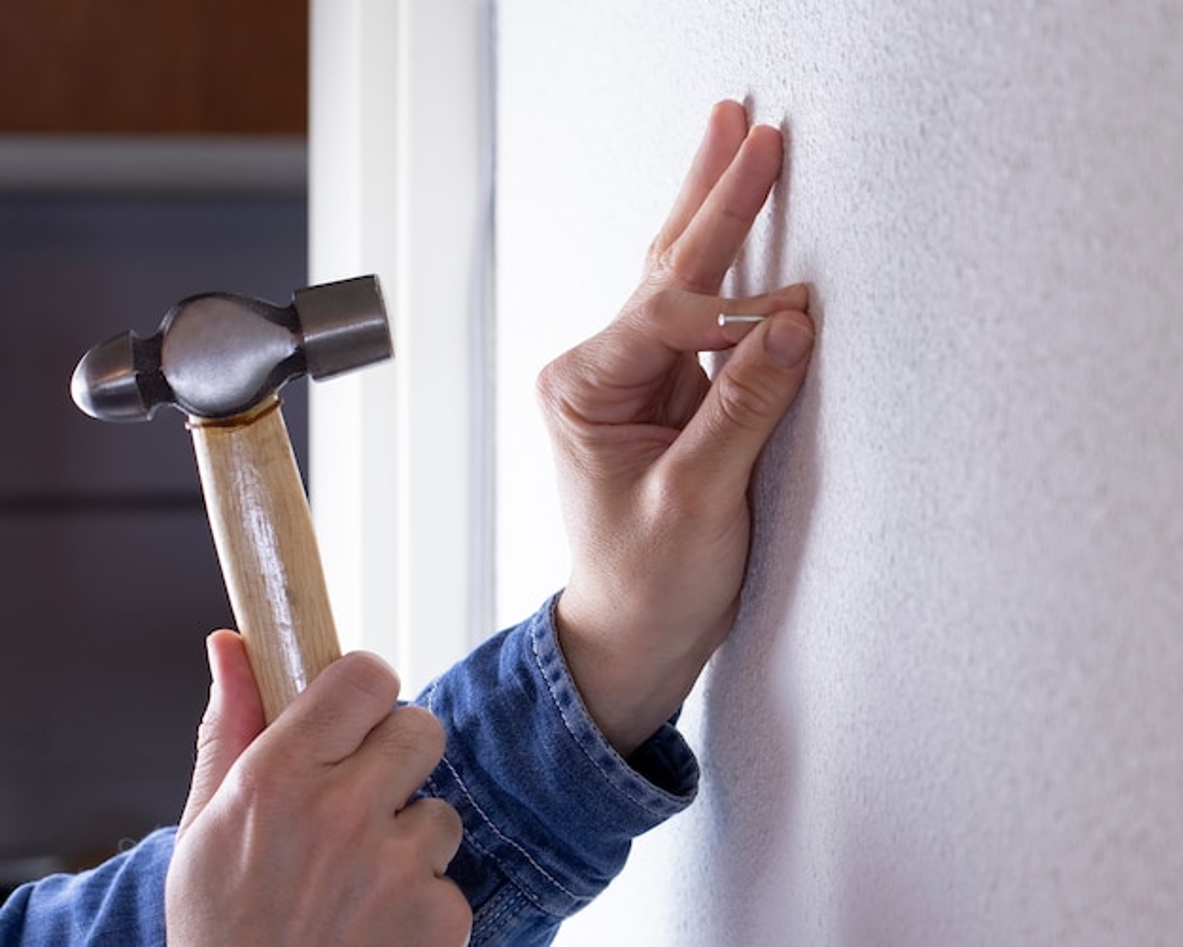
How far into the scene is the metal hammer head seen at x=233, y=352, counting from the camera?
About 67.0 centimeters.
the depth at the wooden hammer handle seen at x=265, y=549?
About 68.7 centimeters.
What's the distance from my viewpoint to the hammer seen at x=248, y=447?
About 68.2 centimeters.
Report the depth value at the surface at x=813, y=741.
About 64.6 centimeters.
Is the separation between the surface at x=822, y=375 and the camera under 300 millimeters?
No.
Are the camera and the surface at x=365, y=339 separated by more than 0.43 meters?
Yes.
